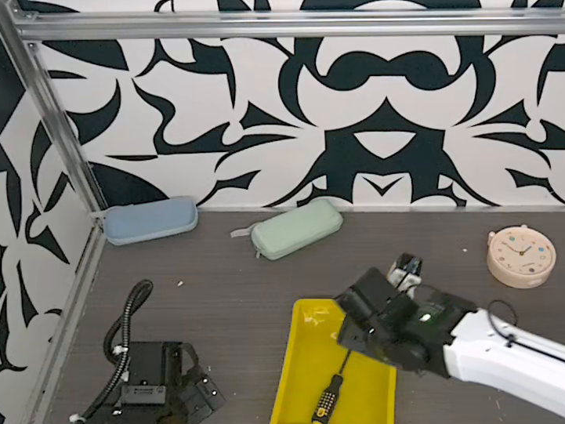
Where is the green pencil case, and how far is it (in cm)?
(280, 236), 116.7 cm
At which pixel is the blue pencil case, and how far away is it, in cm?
(128, 224), 118.8 cm
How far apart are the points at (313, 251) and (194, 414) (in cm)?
46.5
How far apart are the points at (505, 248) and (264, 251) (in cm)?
46.1
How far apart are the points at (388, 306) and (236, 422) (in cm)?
43.7
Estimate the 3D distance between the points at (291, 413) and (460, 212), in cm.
58.2
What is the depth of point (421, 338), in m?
0.611
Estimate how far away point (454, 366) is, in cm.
60.3
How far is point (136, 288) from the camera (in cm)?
69.7
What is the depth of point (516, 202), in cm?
126.7
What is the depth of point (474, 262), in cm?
115.1
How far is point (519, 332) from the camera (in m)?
0.577
